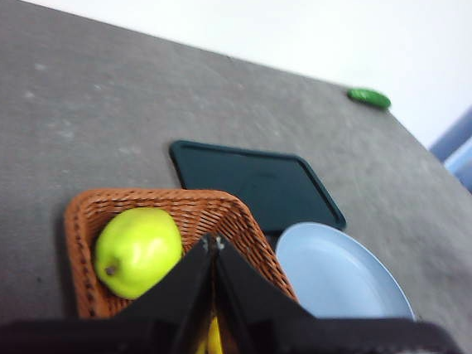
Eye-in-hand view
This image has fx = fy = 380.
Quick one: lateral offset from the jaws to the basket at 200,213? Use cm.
1.4 centimeters left.
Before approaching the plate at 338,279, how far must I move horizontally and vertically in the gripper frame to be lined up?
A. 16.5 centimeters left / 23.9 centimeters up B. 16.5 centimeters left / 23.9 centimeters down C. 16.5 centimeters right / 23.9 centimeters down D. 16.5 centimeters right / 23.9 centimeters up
C
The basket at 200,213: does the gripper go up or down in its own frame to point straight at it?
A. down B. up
A
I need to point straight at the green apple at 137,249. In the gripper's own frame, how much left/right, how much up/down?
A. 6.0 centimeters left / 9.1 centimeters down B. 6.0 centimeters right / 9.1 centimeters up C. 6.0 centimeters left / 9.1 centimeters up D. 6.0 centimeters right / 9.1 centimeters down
A
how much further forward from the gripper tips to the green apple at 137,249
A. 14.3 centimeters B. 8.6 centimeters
A
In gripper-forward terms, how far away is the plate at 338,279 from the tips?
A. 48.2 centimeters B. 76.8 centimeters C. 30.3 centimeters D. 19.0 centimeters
C
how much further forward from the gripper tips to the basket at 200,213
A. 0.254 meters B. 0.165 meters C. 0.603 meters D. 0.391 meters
A
